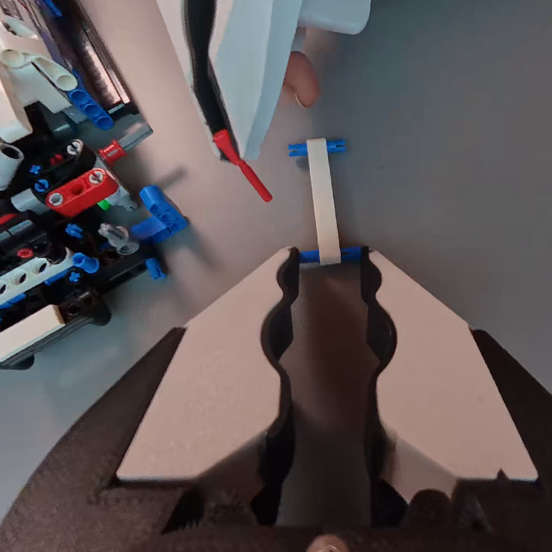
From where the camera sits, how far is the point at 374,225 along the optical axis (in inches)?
6.18

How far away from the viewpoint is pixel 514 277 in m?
0.14

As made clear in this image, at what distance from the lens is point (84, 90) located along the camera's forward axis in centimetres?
17.8

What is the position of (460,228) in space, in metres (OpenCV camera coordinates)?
(0.074, -0.019, 0.149)

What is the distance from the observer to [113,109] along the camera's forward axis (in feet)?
0.63

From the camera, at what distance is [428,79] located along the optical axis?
0.17 metres

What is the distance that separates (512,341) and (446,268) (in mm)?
36

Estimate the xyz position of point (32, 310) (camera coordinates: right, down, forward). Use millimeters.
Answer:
(-87, 13, 160)

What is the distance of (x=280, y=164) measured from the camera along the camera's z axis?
0.17 metres

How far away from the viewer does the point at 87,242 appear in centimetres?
16.3

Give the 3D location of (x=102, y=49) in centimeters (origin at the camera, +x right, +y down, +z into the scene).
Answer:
(-7.8, -10.6, 20.3)

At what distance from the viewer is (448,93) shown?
0.546 ft

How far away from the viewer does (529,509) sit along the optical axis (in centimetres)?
5.3
